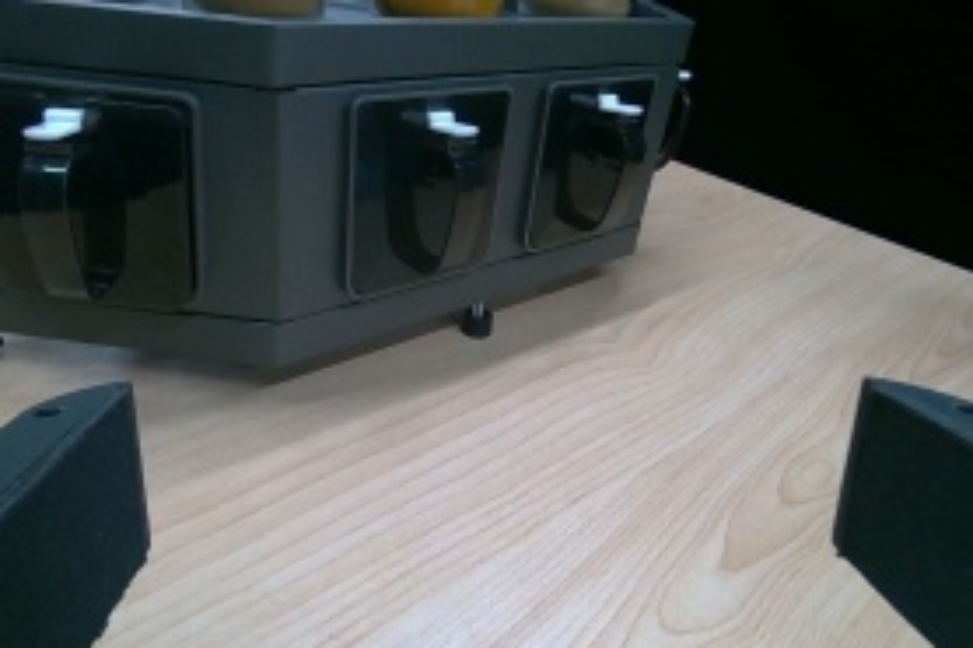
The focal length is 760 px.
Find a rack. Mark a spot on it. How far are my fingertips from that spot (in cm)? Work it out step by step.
Where the fingertips would meet: pixel (471, 416), depth ~ 11.4 cm
Rack: pixel (278, 169), depth ~ 27.4 cm
Ahead = object depth - fingertip depth = 27.4 - 11.4 = 16.0 cm
Right of the fingertips ~ -5.6 cm
Down from the fingertips ~ -7.8 cm
Straight-line distance = sqrt(ahead**2 + right**2 + down**2) = sqrt(16.0**2 + (-5.6)**2 + (-7.8)**2) = 18.7 cm
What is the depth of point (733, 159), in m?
0.961
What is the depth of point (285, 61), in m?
0.256
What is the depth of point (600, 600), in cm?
25.9
